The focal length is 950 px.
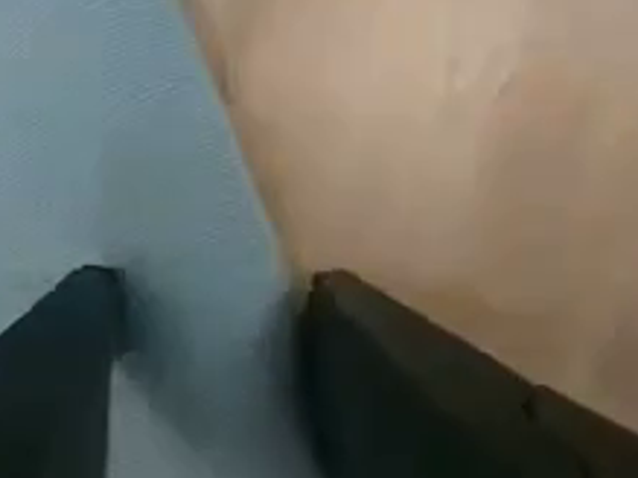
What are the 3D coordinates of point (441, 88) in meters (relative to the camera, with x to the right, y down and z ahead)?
(0.012, -0.015, 0.100)

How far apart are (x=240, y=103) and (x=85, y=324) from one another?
3.1cm

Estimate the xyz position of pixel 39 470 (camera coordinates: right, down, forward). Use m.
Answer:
(-0.020, 0.016, 0.065)

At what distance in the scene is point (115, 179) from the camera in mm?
106

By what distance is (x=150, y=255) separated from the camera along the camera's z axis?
0.11m

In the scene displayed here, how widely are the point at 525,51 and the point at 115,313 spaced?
50 millimetres

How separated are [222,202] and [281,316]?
1.4cm

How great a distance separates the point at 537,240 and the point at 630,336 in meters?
0.01

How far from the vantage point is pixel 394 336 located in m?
0.09

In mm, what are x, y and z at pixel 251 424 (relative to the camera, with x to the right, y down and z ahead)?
(-8, 21, 109)

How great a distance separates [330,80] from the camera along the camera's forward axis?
0.10 metres

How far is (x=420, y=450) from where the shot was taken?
0.08 meters

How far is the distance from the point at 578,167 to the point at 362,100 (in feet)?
0.07

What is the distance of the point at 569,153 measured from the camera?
98mm

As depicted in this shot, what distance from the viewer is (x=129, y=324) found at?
0.355ft

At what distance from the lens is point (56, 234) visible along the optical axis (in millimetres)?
108

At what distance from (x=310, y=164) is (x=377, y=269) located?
13 millimetres

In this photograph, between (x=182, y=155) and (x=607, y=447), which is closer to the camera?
(x=607, y=447)

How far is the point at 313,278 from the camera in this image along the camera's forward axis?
10.7 centimetres

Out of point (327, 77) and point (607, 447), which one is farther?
point (327, 77)
